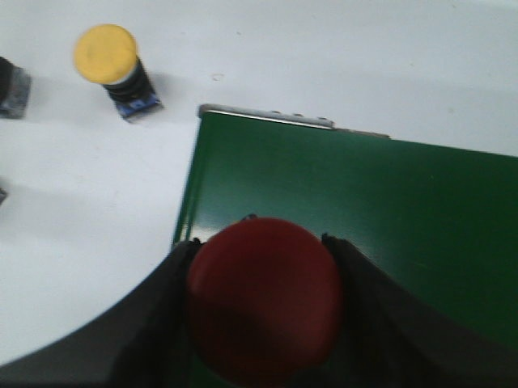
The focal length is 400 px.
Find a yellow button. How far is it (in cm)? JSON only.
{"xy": [109, 61], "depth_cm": 23.3}
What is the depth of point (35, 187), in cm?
29.2
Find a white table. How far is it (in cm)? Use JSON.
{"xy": [82, 227], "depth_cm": 28.6}
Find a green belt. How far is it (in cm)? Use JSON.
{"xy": [364, 210], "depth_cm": 22.0}
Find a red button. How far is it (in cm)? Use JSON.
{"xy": [263, 300], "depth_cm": 9.4}
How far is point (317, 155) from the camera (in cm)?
22.6
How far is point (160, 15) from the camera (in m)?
0.321
